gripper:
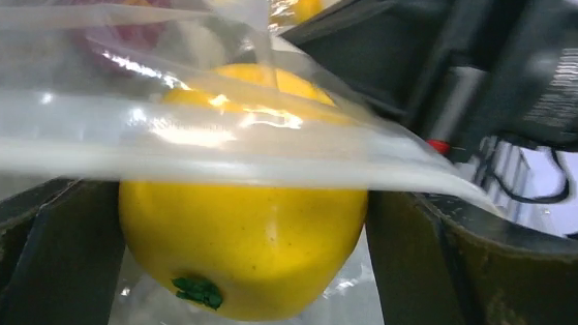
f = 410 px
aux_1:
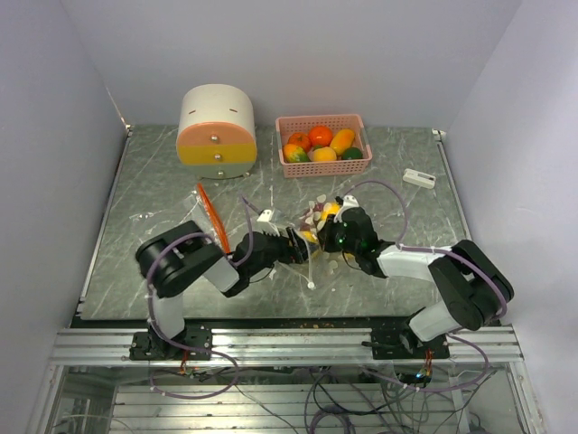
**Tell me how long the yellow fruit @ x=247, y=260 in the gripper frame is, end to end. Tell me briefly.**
64 mm or so.

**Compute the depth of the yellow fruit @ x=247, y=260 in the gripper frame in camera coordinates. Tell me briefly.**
Roughly 105 mm from the viewpoint.

